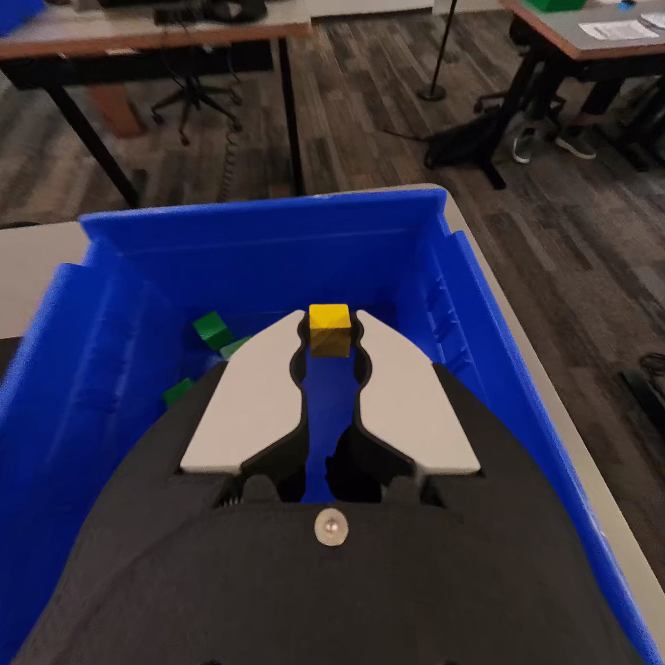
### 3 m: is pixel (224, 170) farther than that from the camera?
Nope.

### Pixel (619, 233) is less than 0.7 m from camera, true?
Nope.

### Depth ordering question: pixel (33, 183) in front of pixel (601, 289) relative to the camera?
Nope.

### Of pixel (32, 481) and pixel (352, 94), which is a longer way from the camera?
My answer is pixel (352, 94).

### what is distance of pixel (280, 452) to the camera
About 0.07 m.

